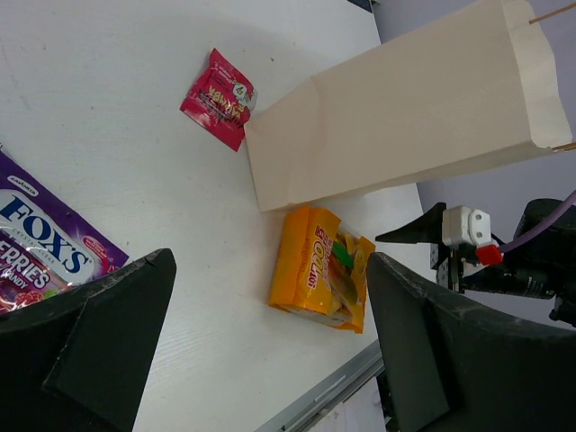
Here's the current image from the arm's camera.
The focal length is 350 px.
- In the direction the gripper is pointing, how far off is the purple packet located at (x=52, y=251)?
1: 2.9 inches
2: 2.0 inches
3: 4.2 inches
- 1
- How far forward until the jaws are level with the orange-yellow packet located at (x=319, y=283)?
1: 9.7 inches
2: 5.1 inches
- 2
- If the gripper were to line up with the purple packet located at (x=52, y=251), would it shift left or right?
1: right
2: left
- 2
